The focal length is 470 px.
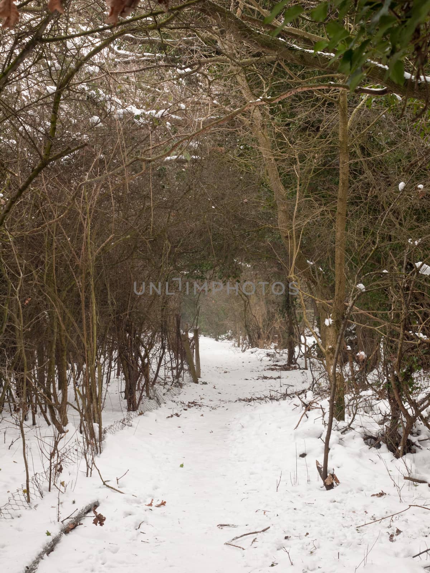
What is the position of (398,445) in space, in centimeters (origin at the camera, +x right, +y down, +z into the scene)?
(181, 156, 461)

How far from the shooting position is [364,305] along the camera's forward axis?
8484 millimetres

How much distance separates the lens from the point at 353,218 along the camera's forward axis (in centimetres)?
732

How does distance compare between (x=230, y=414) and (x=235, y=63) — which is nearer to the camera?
(x=235, y=63)

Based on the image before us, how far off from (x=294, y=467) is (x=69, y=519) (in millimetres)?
2261

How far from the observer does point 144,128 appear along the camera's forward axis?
5148mm

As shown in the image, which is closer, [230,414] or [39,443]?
[39,443]

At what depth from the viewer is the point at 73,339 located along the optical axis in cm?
597

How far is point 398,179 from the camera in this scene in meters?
6.20

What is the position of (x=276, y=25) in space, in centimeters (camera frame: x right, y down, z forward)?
(48, -201, 361)

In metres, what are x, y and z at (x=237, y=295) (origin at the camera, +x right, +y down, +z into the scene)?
(0.77, 0.30, 16.08)

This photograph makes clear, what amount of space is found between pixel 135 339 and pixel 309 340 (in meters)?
11.4

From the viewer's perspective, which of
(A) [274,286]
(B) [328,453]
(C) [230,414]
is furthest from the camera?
(A) [274,286]

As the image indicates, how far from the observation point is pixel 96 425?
5.39m

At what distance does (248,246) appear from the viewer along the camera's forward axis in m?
10.8

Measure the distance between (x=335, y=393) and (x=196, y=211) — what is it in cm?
425

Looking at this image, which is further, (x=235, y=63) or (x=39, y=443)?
(x=39, y=443)

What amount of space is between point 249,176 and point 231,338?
49.6ft

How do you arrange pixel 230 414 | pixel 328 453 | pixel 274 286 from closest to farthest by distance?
pixel 328 453 → pixel 230 414 → pixel 274 286

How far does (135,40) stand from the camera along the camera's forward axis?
550 cm

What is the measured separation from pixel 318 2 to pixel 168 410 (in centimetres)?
630

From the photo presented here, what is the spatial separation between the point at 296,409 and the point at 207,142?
179 inches

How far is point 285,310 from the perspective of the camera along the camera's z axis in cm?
1319
